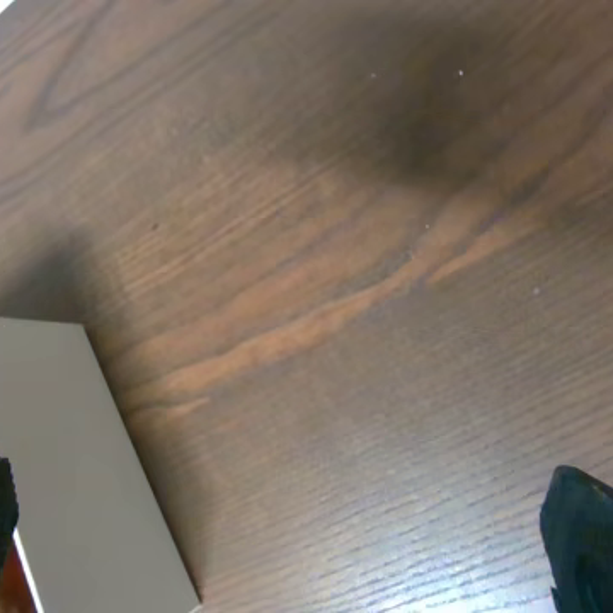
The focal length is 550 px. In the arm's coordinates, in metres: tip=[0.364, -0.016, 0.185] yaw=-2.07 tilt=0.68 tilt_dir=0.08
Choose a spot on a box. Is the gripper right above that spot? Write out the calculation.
Box: pixel (99, 559)
Where the gripper would land: (431, 422)
Offset right in the picture ≈ -0.146 m
Offset up in the picture ≈ -0.066 m
Picture right, in the arm's axes = (cos(yaw), sin(yaw)) = (cos(-2.07), sin(-2.07)) = (-0.479, -0.878)
Picture up, in the arm's axes = (-sin(yaw), cos(yaw)) = (0.878, -0.479)
Move = offset right · picture right + offset up · picture up = -0.146 · (-0.479, -0.878) + (-0.066) · (0.878, -0.479) = (0.012, 0.160) m
Goal = tip + move = (0.364, -0.016) + (0.012, 0.160) = (0.376, 0.144) m
Distance to move = √(0.012² + 0.160²) = 0.160 m
Lined up (within 0.02 m)? 0.160 ≥ 0.02, so no
